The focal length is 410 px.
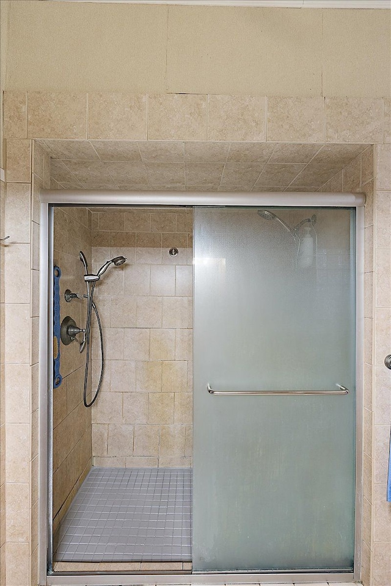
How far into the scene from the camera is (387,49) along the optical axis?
1.70m

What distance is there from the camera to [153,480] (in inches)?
112

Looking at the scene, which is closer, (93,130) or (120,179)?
(93,130)

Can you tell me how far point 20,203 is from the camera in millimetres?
1690

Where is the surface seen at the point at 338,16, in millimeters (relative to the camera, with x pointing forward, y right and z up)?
(1684, 590, 1144)

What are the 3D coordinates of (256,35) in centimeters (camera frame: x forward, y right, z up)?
(168, 25, 107)

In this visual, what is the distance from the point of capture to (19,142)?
1.67m

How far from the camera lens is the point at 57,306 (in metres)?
1.94

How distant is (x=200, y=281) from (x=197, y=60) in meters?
0.92

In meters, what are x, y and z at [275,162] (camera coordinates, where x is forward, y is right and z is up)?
(1.93, 0.38, 0.62)

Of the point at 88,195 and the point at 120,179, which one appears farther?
the point at 120,179

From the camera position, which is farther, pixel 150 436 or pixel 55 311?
pixel 150 436

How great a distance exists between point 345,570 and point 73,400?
5.52 feet

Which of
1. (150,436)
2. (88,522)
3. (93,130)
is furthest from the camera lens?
(150,436)

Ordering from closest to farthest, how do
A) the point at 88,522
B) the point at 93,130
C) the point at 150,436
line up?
1. the point at 93,130
2. the point at 88,522
3. the point at 150,436

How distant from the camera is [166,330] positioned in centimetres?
299

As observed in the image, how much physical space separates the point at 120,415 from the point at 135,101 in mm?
2179

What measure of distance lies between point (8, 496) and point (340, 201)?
189 cm

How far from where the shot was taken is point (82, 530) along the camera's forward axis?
7.14ft

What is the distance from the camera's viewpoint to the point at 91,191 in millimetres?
1787

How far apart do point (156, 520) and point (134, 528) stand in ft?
0.45

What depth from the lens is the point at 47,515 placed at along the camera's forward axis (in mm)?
1822

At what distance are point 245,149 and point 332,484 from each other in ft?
5.07
